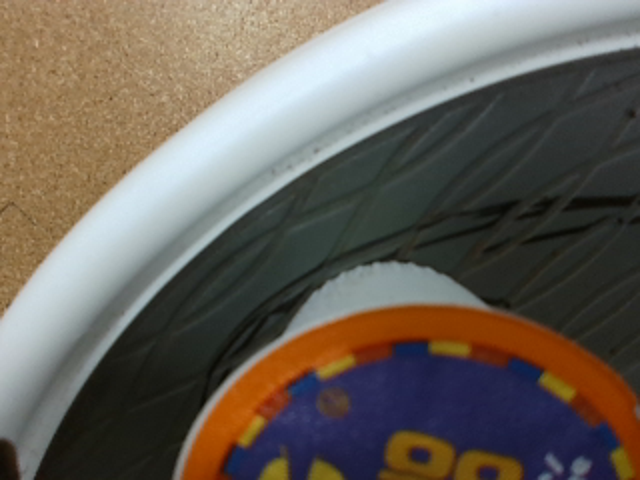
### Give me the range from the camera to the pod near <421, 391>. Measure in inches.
2.3 inches

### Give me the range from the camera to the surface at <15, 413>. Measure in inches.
4.0 inches

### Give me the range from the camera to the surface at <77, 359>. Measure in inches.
4.0 inches

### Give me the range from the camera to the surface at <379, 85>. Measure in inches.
3.4 inches

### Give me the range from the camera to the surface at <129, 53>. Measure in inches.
10.5 inches

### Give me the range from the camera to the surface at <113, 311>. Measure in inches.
4.0 inches

